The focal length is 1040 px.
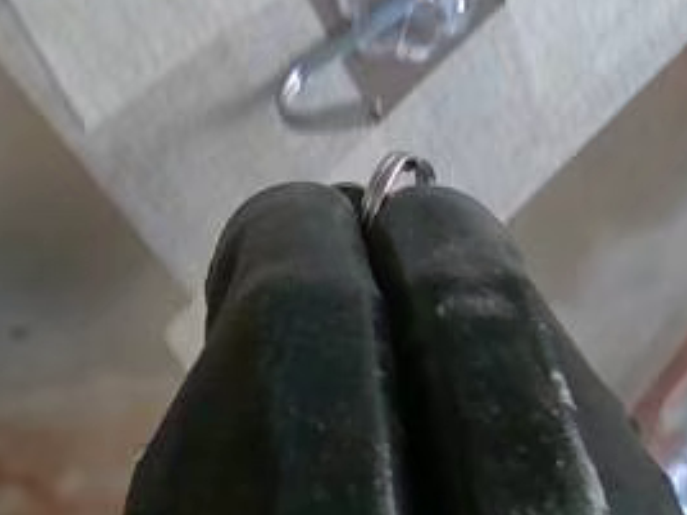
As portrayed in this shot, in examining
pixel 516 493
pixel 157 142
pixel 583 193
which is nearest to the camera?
pixel 516 493

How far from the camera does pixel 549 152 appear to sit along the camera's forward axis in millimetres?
161

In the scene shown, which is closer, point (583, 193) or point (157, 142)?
point (157, 142)

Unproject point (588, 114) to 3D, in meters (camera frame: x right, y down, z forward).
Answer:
(0.037, -0.022, 0.161)

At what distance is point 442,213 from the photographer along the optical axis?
0.290ft

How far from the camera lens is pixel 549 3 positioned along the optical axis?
0.15m

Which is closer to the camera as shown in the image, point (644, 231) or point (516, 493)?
point (516, 493)

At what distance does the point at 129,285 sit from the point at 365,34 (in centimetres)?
4.4

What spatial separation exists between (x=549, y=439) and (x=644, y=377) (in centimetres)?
15.0

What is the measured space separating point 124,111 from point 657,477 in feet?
0.25

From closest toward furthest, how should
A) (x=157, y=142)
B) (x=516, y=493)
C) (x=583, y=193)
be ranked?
(x=516, y=493) → (x=157, y=142) → (x=583, y=193)

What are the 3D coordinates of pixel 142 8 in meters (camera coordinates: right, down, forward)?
(-0.023, -0.028, 0.115)

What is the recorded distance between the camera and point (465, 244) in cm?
7.9

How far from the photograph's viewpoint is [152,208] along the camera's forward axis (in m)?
0.13

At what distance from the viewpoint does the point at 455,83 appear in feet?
0.47

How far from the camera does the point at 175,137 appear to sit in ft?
0.41

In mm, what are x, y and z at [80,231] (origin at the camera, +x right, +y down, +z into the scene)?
(-32, -3, 125)

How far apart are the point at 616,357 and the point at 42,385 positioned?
109 millimetres

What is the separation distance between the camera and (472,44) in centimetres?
14.3

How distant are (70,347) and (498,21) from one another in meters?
0.07

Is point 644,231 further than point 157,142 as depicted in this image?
Yes

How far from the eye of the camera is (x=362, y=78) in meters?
0.14

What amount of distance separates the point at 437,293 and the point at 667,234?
0.415 feet
